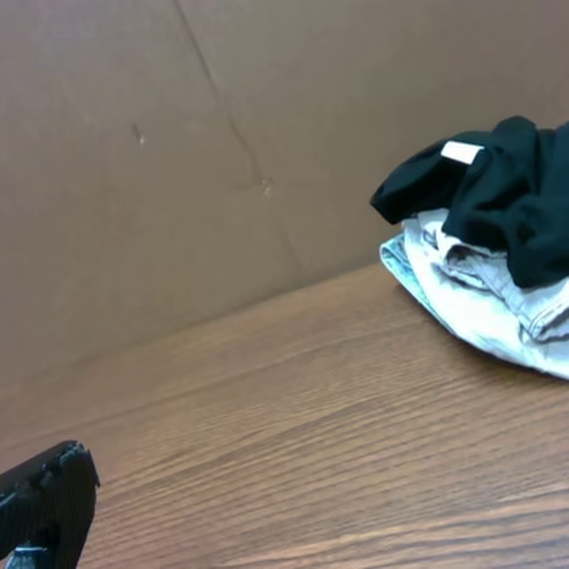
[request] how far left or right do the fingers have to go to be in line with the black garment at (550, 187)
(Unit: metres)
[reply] right: 0.151 metres
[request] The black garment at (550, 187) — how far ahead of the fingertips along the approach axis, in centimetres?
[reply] 28.6 centimetres
